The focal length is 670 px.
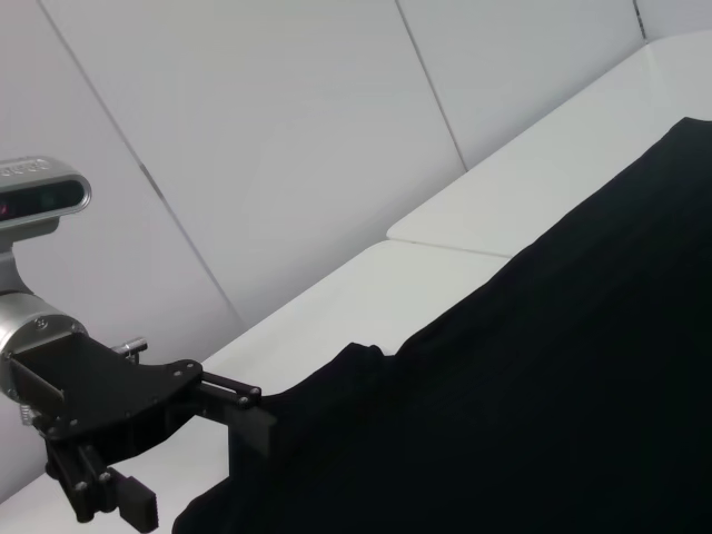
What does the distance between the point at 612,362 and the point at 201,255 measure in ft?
1.782

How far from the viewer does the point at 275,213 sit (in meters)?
0.876

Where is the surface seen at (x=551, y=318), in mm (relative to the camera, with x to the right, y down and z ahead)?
(149, 40, 537)

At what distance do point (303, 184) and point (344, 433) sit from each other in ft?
1.429

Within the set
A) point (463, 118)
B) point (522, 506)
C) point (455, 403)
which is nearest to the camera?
point (522, 506)

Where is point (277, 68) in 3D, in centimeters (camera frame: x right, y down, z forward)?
(-10.6, -24.9, 84.0)

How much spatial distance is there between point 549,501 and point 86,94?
0.647 m

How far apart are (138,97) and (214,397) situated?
1.631 ft

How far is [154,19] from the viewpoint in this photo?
771 mm

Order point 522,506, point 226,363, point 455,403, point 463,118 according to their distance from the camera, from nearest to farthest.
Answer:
1. point 522,506
2. point 455,403
3. point 226,363
4. point 463,118

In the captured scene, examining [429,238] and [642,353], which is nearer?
[642,353]

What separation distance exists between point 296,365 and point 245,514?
8.03 inches

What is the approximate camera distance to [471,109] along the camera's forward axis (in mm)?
971

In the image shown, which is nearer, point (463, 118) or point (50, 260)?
point (50, 260)

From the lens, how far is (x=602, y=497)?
36.8 centimetres

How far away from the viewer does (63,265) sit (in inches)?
30.87

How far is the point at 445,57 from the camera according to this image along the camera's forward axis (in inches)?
36.87

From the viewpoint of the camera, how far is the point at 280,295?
2.949 feet

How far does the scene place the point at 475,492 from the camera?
1.350 feet

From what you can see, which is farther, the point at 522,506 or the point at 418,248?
the point at 418,248

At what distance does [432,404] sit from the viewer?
0.508 m

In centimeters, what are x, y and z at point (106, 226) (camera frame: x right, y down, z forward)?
(-30.1, -5.0, 79.5)

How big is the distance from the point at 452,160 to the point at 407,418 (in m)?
0.547
